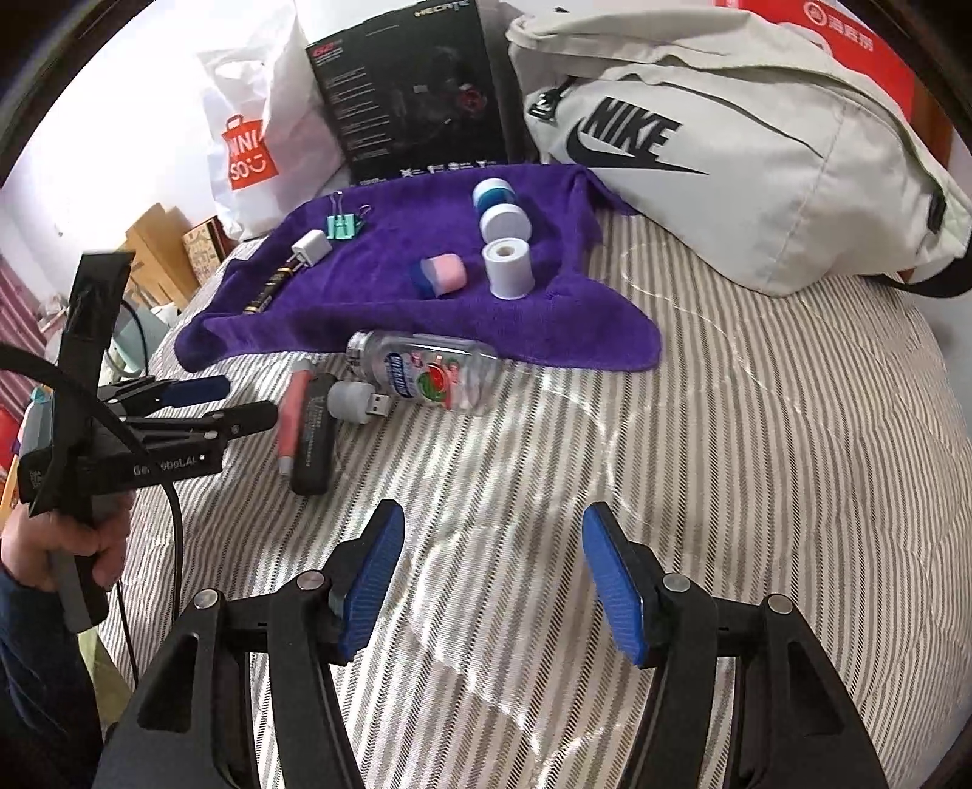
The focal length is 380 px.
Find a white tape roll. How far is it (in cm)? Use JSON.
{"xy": [508, 256], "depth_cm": 22.5}
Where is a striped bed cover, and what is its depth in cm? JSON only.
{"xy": [791, 450], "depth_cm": 15.1}
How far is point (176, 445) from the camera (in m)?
0.129
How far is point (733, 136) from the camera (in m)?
0.144
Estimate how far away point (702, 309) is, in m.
0.211
